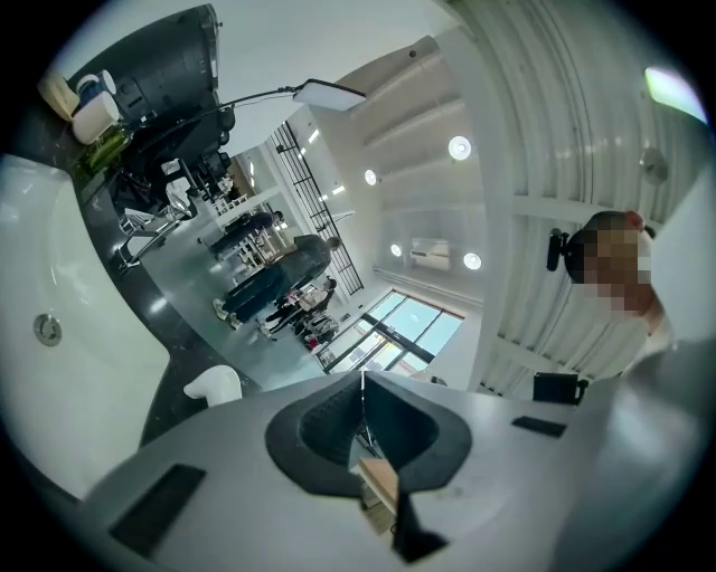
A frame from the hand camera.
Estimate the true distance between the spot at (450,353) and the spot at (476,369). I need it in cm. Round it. 148 cm
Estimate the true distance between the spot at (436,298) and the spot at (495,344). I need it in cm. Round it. 366 cm
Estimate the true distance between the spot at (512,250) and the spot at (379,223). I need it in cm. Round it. 644 cm
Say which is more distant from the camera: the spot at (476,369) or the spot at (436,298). the spot at (436,298)
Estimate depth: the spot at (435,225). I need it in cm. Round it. 538 cm
